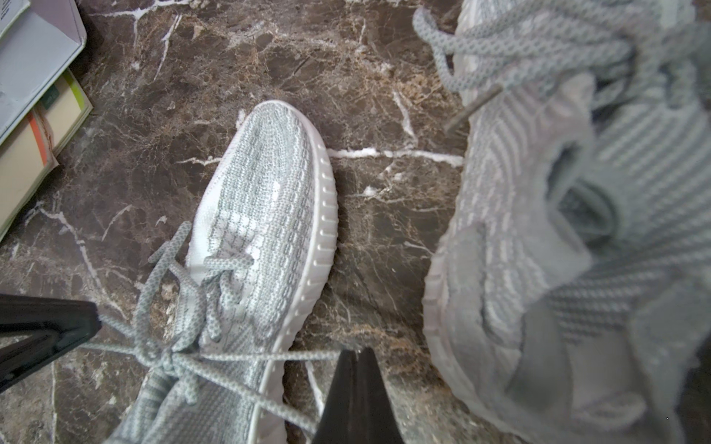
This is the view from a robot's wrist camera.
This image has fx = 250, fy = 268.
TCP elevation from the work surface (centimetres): 4.8
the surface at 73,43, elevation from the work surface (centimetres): 2.3
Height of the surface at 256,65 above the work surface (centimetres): 0.0
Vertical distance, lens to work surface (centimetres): 14.8
